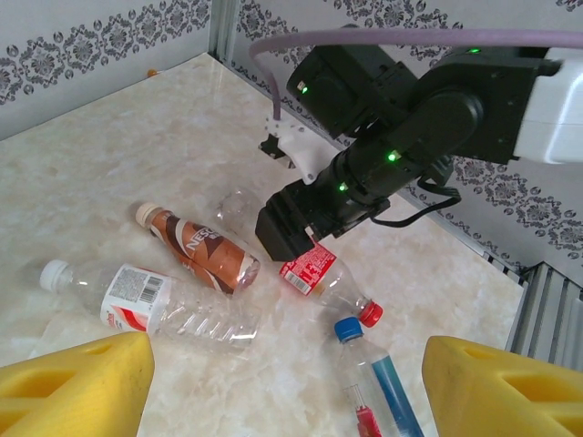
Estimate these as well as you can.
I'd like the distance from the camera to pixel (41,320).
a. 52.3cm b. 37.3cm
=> b
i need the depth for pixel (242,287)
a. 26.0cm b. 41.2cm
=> b
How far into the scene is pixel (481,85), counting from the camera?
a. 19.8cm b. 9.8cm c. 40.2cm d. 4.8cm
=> a
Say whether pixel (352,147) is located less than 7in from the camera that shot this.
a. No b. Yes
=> a
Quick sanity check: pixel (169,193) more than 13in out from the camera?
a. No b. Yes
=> b
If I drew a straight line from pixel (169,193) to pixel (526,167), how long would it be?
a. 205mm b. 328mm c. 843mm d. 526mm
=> d
